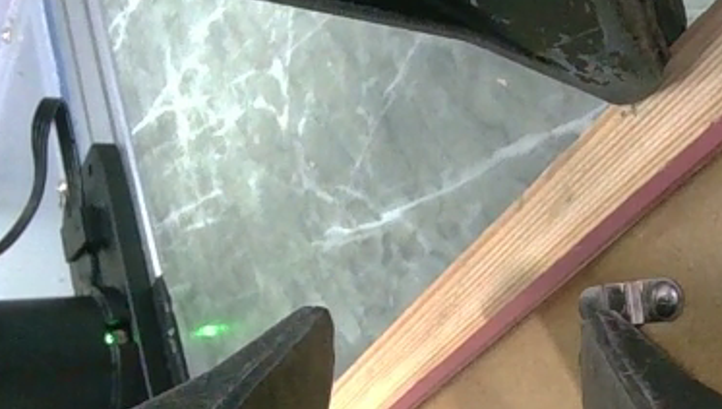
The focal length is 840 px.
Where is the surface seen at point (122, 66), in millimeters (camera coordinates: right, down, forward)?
(-109, -64, 414)

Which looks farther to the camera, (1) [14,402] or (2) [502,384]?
(1) [14,402]

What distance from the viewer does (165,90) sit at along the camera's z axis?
366 mm

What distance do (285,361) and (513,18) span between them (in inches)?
2.32

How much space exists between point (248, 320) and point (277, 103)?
0.07 m

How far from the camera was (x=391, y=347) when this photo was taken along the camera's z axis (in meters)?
0.19

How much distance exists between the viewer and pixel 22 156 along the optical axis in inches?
22.27

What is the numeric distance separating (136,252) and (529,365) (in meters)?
0.25

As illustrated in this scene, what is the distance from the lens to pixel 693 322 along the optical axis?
13.2 centimetres

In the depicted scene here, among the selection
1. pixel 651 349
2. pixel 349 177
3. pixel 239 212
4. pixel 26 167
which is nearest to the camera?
pixel 651 349

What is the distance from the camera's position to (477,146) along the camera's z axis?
197 millimetres

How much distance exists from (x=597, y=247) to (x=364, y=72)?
0.11 meters

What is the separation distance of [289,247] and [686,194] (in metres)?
0.16

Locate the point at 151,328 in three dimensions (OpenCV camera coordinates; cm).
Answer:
(-8.4, 5.1, 36.3)

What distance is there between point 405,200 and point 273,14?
97 mm

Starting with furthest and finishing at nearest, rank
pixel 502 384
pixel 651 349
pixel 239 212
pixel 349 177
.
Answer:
pixel 239 212
pixel 349 177
pixel 502 384
pixel 651 349

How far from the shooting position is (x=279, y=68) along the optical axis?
281 mm

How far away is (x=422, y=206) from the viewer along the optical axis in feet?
0.70

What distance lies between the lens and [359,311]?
0.786 ft

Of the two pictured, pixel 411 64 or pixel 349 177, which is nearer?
pixel 411 64

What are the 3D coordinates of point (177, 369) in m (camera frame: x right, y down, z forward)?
(-0.072, 0.066, 0.348)

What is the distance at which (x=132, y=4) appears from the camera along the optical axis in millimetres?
404

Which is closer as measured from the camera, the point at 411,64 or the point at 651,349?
the point at 651,349
